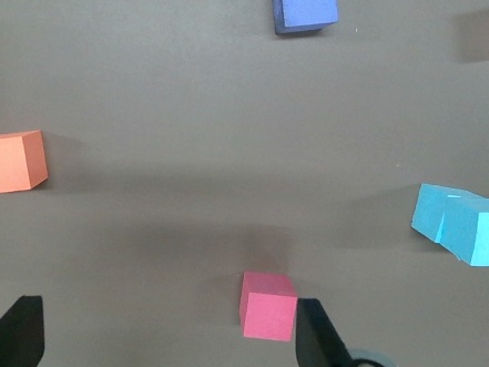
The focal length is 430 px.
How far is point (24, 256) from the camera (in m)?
0.572
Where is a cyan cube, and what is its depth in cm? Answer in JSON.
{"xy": [428, 218], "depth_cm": 52.7}
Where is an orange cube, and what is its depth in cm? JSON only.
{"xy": [9, 160], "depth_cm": 48.5}
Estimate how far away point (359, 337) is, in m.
0.587
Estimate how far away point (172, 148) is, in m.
0.548
